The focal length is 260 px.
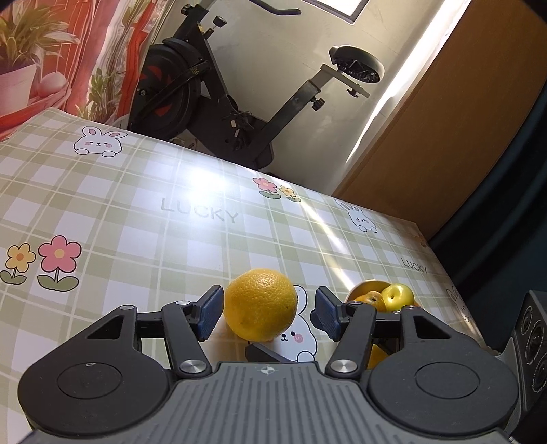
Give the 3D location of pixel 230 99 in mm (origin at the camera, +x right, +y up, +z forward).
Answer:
(-119, 414, 727)

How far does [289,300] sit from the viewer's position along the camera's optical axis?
0.562 feet

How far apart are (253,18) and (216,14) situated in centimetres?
18.9

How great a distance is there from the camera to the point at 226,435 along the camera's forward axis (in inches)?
1.49

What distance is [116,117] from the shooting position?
0.772 meters

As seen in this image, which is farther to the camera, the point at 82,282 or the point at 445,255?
the point at 445,255

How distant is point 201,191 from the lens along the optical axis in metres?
0.293

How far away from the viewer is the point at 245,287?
0.170 metres

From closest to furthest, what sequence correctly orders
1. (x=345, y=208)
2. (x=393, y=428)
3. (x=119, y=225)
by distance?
(x=393, y=428)
(x=119, y=225)
(x=345, y=208)

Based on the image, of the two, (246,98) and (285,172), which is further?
(285,172)

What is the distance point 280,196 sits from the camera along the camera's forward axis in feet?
1.215

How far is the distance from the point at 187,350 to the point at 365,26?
1.233 meters

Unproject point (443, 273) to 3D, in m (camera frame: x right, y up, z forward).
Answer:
(0.400, -0.097, 0.482)

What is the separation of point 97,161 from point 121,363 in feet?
0.891

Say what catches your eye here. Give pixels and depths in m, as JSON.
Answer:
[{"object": "worktop", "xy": [102, 212], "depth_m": 0.202}]

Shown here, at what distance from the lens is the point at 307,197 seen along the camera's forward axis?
1.350 feet

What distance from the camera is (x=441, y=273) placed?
1.555ft

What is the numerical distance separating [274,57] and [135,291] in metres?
1.163
